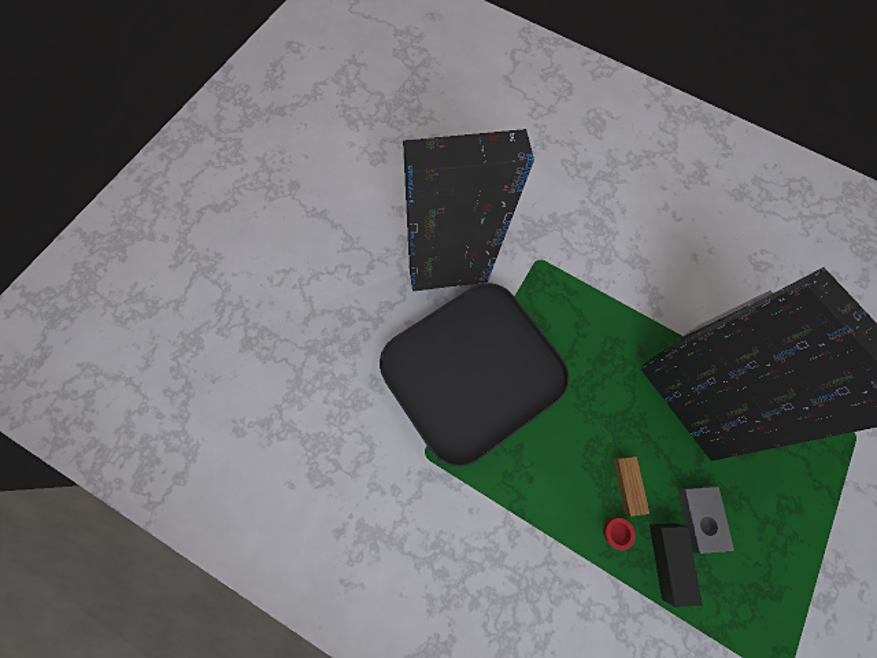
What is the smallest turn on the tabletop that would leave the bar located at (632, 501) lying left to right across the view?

84°

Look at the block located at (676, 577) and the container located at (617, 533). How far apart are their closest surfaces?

2.6 centimetres

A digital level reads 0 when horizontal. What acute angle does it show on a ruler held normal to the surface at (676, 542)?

90°

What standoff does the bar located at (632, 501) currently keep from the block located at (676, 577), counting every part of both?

1.4 centimetres

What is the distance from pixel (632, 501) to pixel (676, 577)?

8.5 centimetres

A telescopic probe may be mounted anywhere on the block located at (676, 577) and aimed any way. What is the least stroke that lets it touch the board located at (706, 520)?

1.3 centimetres

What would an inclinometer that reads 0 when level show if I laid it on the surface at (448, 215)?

90°

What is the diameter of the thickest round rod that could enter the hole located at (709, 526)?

2.1 centimetres

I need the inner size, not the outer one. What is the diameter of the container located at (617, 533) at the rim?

2.4 centimetres

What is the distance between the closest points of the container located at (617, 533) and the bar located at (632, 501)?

0.7 centimetres

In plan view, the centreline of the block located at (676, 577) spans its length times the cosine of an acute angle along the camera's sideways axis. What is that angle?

88°

